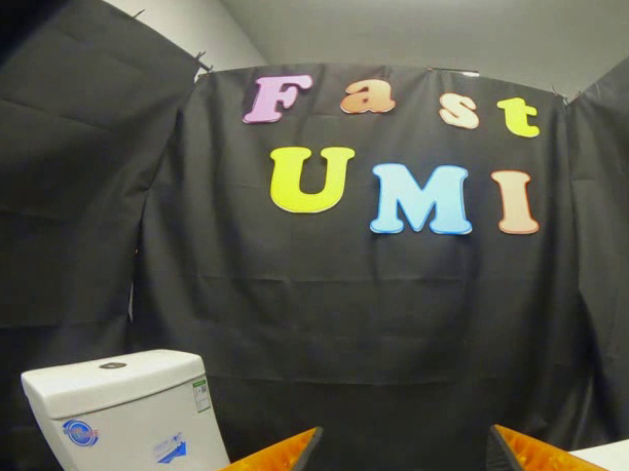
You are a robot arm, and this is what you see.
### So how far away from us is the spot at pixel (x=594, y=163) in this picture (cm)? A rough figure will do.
Roughly 103 cm.

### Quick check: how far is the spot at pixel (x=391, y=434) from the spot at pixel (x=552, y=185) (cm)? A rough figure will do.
About 135 cm apart.

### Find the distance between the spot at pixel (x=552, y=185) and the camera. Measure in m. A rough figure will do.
Roughly 1.20 m.

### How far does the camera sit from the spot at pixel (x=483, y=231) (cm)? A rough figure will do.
It's about 115 cm away.

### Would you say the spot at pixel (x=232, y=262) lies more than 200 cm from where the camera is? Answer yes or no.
No.

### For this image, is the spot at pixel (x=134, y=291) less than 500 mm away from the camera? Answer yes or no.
No.

